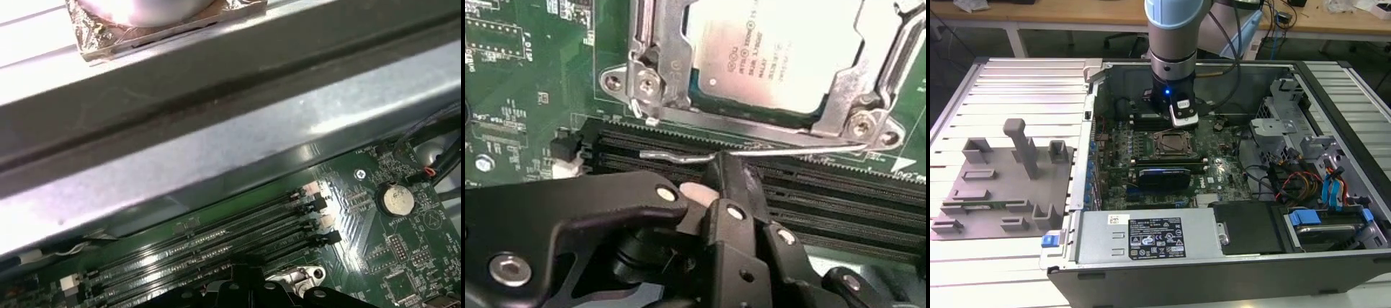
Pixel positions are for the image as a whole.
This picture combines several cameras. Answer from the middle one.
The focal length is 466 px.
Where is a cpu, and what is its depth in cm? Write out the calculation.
Location: (787, 31)
Edge pixels: (689, 14), (859, 45)
Span in the image = √((859 − 689)² + (45 − 14)²) = 173 px
Real span ≈ 4.9 cm
Depth = focal length × real span / span in the image = 466 × 4.9 / 173 = 13.2 cm
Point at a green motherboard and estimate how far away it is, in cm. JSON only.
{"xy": [490, 42], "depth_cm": 15.3}
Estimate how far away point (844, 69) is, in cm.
13.7
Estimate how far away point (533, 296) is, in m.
0.068
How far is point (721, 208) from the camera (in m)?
0.118
